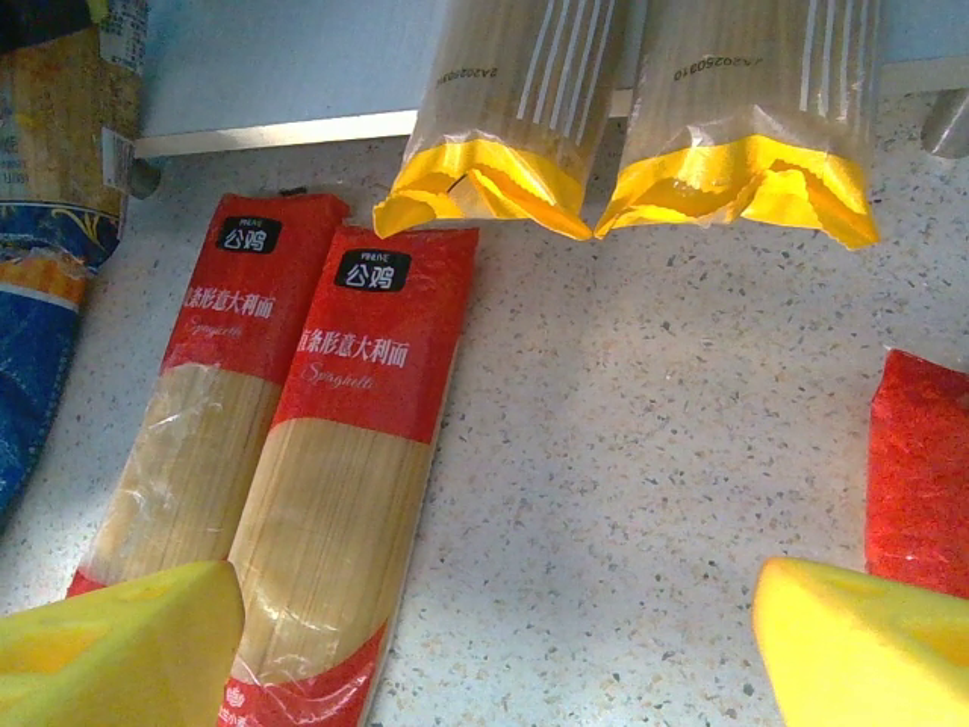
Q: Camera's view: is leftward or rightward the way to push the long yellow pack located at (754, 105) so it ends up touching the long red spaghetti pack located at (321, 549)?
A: Leftward
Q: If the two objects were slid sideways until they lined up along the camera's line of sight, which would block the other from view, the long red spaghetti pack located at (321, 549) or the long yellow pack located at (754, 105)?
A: The long yellow pack
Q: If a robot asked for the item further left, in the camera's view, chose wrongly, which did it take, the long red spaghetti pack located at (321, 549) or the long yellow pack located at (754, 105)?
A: The long yellow pack
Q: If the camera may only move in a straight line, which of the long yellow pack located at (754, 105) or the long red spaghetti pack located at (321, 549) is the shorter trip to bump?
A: The long yellow pack
